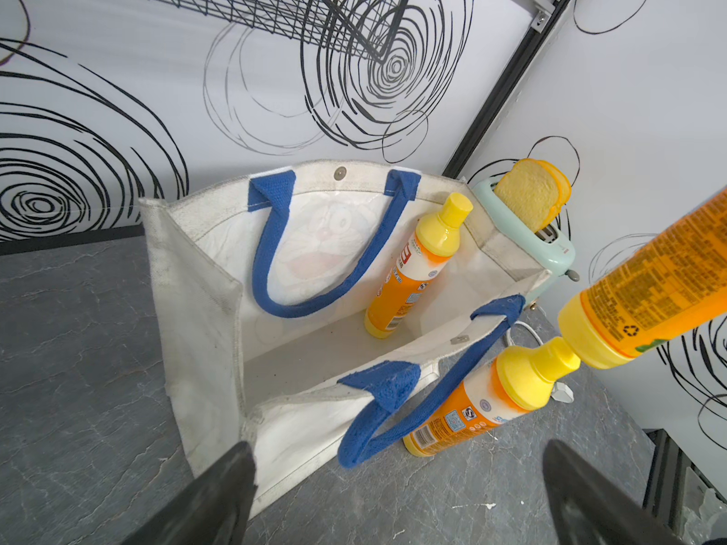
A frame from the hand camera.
<question>To push the bag at 222,278 aside, should the gripper travel along the left or right part of the frame?</question>
<answer>Left</answer>
<question>Would you need to subtract from the bag at 222,278's x-coordinate to reach the centre's x?</question>
<answer>No</answer>
